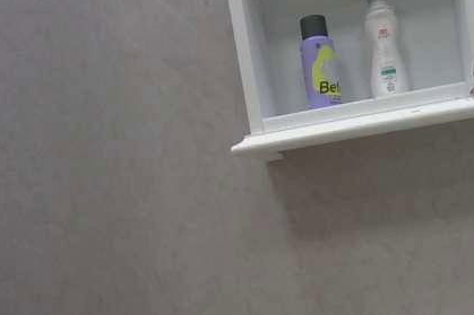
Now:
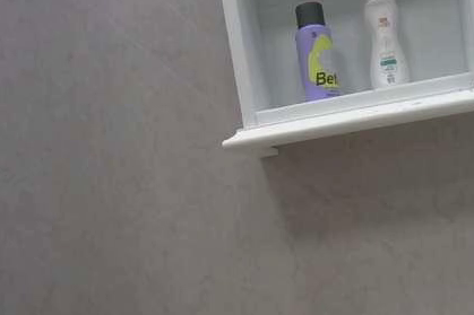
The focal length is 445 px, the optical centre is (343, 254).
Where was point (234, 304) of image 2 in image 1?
[240, 303]
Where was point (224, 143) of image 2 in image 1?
[233, 149]
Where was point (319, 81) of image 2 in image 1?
[322, 90]
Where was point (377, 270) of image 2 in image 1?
[378, 270]
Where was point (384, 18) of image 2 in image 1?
[384, 30]
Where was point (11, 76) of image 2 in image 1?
[26, 84]
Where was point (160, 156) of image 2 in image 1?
[169, 160]
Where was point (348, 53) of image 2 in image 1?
[350, 62]
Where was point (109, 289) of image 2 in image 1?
[119, 289]
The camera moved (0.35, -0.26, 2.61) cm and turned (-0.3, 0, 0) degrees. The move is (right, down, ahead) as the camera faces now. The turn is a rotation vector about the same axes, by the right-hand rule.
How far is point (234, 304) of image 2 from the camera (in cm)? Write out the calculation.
Same point in image 1: (240, 303)
Lens distortion: small
With the camera's turn undone = (240, 303) rotated by (0.3, 0, 0) degrees = (240, 301)
Parallax in x = 240 - 234 = 6 px, too small to triangulate
Estimated depth ≈ 67.4 cm
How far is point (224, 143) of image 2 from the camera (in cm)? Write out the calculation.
Same point in image 1: (233, 149)
Lens distortion: small
With the camera's turn undone = (233, 149) rotated by (0.3, 0, 0) degrees = (233, 147)
Parallax in x = 233 - 224 = 9 px, too small to triangulate
Estimated depth ≈ 45.6 cm
